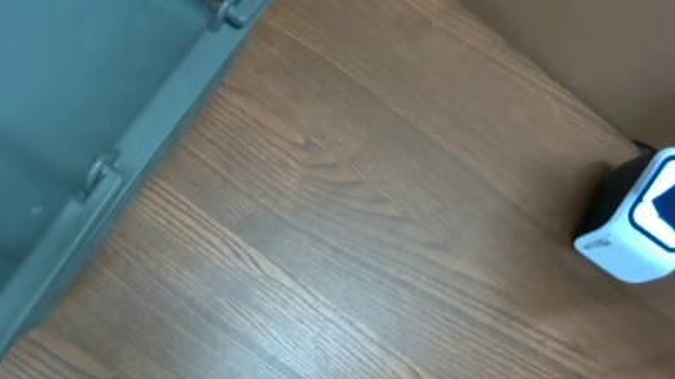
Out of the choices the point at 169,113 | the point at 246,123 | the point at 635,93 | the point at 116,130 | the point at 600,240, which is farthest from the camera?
the point at 635,93

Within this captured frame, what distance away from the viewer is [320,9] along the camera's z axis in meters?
0.60

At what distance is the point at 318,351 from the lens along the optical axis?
508 mm

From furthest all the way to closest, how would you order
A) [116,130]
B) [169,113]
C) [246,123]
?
1. [246,123]
2. [116,130]
3. [169,113]

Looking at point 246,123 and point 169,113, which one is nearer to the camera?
point 169,113

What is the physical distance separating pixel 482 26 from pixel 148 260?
1.505ft

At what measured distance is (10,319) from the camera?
0.20 m

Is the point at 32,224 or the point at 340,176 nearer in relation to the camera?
the point at 32,224

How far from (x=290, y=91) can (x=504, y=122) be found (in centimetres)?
24.7

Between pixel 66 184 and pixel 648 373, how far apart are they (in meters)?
0.64

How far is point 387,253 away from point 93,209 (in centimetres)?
36.9

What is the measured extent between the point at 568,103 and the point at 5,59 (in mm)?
601

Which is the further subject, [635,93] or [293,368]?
[635,93]

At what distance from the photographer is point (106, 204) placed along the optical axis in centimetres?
22.7

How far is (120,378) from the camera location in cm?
45.0

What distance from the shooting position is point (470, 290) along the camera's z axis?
57.1 cm

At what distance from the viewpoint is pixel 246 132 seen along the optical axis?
1.775ft

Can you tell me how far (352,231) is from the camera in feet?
1.80

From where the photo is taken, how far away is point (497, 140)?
2.059ft

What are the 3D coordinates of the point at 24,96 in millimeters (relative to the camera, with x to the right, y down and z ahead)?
(-280, -83, 474)

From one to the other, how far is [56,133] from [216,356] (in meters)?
0.24

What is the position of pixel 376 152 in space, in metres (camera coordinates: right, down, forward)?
(0.039, -0.038, 0.578)

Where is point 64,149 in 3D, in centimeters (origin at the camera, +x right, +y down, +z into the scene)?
(-24.3, -3.6, 47.3)
